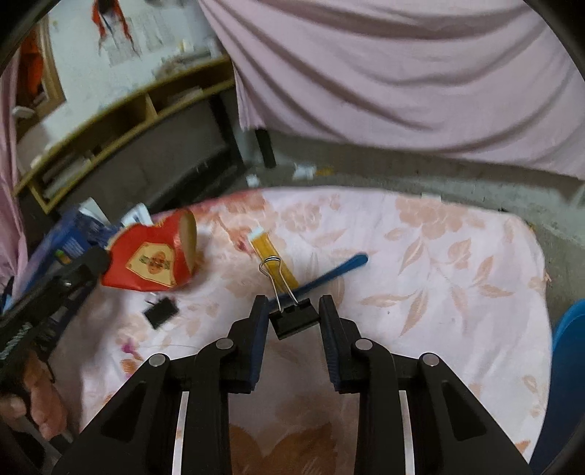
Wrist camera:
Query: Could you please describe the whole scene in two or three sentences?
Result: A pale, flower-patterned surface holds several small items, including a black binder clip with silver wire handles, a blue stick, a yellow strip and a shiny red item. Dark gripper fingers reach in from the bottom and left edges. Pale pink fabric hangs in the background, and something blue is partly visible at the right edge.
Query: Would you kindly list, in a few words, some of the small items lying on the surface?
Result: Binder clip, blue stick, yellow strip, red item
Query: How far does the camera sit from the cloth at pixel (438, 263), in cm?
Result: Close to 12.6 centimetres.
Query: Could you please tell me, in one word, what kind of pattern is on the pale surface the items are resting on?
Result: Floral
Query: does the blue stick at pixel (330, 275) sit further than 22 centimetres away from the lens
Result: no
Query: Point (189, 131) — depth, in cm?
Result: 107.5 centimetres, roughly.
